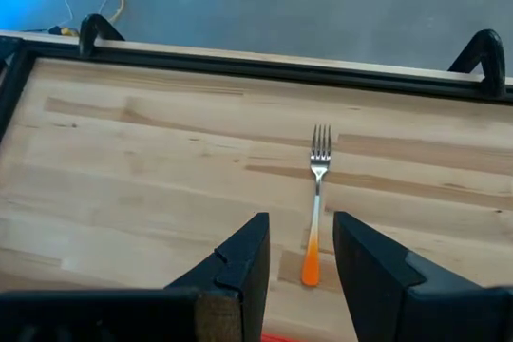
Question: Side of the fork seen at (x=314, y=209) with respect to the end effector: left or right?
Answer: Confirmed: right.

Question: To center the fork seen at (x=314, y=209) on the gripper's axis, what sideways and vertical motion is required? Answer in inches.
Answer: Move 1.7 inches right and 5.1 inches down.

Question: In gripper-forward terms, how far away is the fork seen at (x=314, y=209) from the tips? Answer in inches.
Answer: 10.4 inches forward.

